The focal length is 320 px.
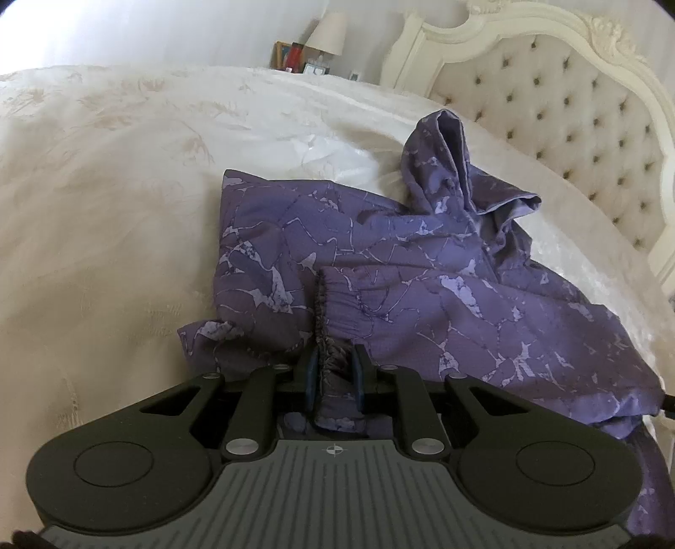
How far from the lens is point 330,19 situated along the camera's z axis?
45.13 inches

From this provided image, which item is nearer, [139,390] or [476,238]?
[139,390]

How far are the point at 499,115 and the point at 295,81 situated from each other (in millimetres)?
909

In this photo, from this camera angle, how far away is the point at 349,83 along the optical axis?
0.901 meters

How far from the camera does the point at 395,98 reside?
92.5 cm

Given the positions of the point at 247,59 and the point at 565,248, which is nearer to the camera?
the point at 565,248

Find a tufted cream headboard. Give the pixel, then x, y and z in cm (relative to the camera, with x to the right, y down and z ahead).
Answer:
(569, 118), at (96.4, -67.8, 88.2)

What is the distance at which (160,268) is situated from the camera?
14.3cm

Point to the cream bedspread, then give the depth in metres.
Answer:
(105, 210), 0.153 metres

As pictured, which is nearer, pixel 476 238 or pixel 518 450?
pixel 518 450

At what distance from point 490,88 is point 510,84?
9.4 centimetres

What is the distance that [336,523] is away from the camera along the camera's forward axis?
0.042m

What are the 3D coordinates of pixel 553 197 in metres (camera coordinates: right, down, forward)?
(0.688, -0.271, 0.783)

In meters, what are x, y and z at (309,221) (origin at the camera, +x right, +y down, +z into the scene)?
(-0.016, -0.042, 0.204)

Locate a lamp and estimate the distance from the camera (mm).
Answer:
(325, 38), 1195 mm

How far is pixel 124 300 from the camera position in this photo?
120mm

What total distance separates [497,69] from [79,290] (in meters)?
1.492

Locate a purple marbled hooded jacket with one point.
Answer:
(422, 262)

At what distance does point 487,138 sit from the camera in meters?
0.943

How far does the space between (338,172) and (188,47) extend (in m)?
1.191

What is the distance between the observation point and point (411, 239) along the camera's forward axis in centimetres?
25.4
